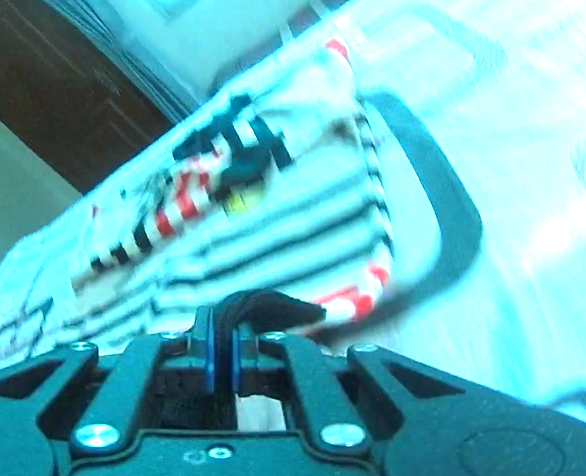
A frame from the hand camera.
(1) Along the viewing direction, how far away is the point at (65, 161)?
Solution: It's about 231.8 cm away.
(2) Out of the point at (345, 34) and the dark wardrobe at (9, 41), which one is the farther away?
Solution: The dark wardrobe at (9, 41).
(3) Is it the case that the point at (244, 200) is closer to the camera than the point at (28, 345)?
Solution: yes
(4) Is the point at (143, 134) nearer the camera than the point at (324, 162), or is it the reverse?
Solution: The point at (324, 162) is in front.
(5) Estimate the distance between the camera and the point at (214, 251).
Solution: It's about 37.7 cm away.
